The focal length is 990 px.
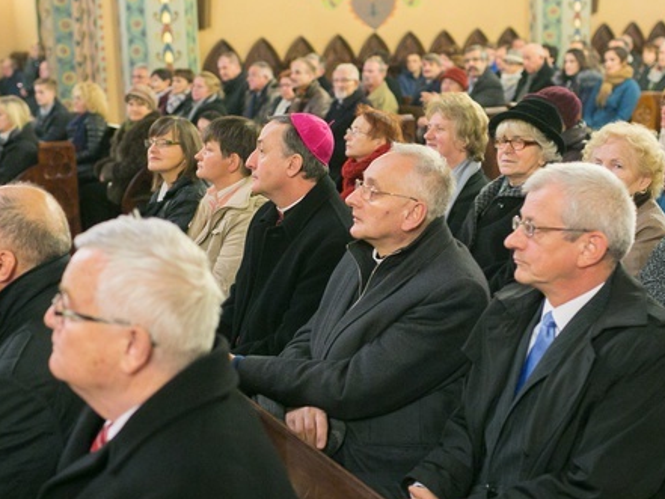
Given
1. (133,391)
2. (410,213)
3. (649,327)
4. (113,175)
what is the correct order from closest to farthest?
(133,391), (649,327), (410,213), (113,175)

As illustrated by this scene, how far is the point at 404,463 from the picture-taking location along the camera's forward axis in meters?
2.66

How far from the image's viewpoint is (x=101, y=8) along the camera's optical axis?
9.62 meters

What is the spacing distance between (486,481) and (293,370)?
669 mm

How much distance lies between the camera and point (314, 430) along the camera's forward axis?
270cm

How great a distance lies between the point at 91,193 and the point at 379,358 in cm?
517

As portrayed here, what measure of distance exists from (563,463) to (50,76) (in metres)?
9.69

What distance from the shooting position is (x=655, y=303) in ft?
7.41

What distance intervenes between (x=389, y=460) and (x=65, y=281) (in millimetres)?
1291

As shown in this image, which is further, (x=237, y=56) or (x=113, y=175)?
(x=237, y=56)

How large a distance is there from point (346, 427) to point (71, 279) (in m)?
1.26

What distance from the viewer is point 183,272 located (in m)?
1.62

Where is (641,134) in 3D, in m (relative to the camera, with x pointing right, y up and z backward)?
(1.08, 0.40, -3.53)

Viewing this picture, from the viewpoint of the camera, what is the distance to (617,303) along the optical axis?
2255 millimetres

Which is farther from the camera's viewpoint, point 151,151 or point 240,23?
point 240,23

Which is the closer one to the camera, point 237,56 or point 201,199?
point 201,199

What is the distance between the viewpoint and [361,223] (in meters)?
2.80

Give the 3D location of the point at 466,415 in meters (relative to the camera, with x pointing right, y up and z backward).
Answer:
(0.33, -0.41, -2.47)

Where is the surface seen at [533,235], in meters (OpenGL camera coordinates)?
(0.46, 0.03, -2.32)

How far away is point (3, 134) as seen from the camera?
714cm

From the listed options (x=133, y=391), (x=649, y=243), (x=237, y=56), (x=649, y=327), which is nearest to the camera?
(x=133, y=391)

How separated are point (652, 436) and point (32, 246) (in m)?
1.49

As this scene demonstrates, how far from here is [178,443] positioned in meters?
1.50
